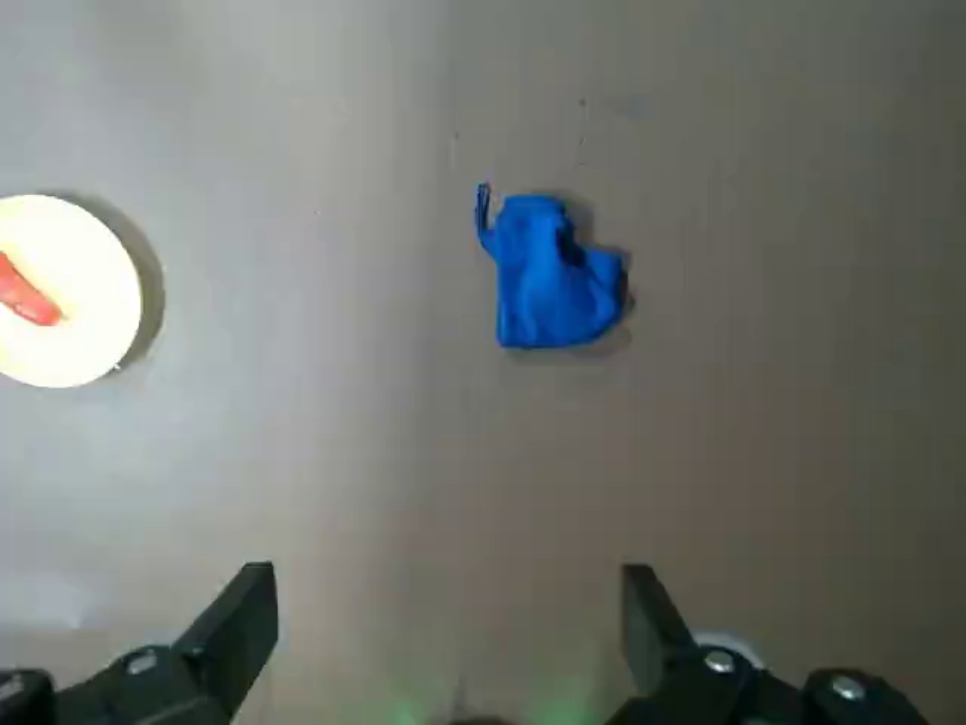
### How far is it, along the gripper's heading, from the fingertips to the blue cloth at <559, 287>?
about 0.401 m

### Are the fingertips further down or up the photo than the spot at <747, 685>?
up

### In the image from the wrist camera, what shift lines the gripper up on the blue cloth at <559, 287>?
0.076 m right and 0.081 m up

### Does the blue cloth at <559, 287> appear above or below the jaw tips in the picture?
above

